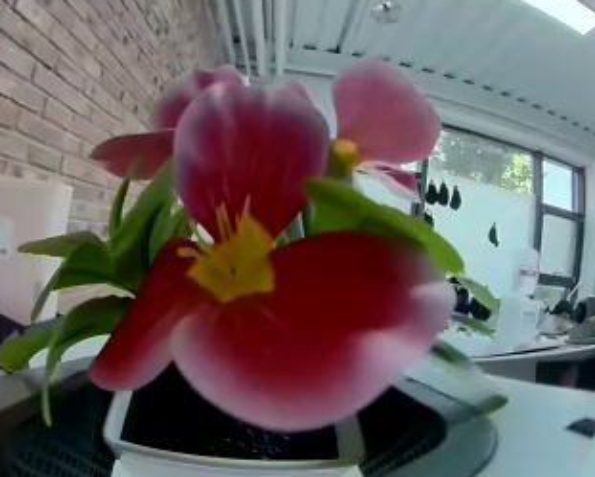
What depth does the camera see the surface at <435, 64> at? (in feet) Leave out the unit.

8.3

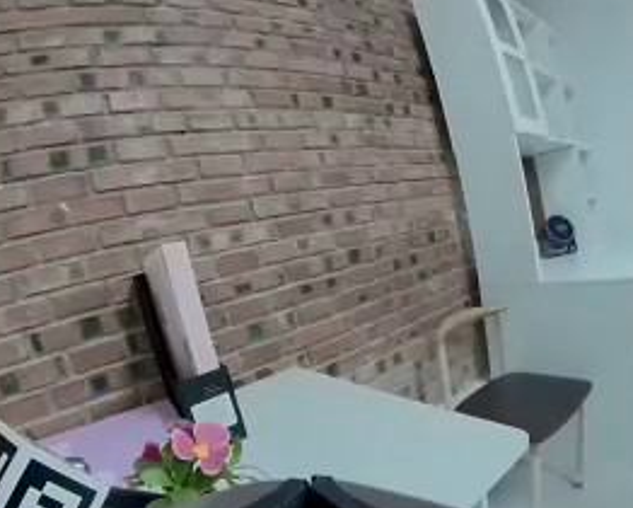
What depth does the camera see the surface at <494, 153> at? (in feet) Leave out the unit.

4.0

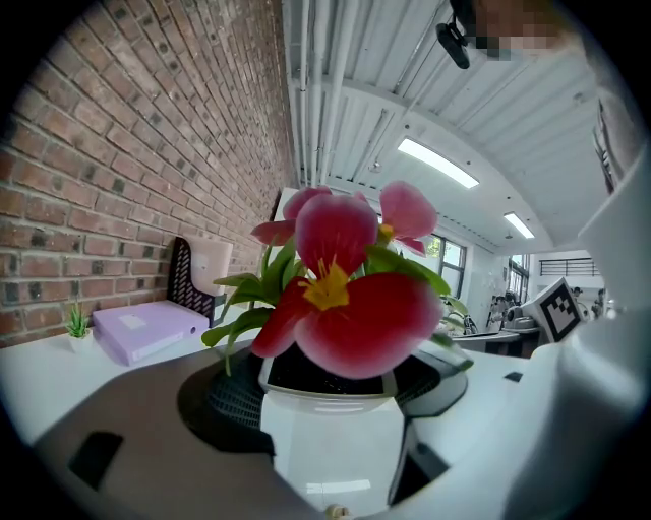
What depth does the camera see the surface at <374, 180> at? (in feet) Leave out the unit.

8.7

